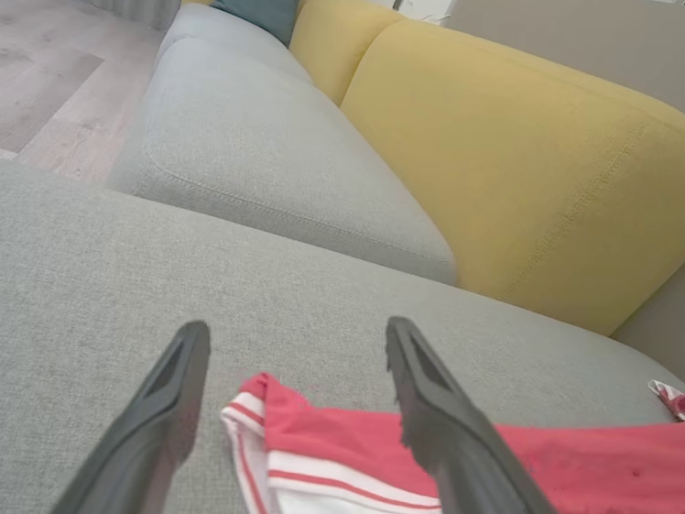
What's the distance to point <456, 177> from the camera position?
93.9 centimetres, roughly.
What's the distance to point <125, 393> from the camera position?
21.4 centimetres, roughly.
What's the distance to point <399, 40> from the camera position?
137.6 centimetres, roughly.
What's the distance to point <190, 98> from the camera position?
80.5 centimetres, roughly.
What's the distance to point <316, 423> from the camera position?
23.8 centimetres, roughly.
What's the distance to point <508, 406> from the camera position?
36.0 centimetres, roughly.
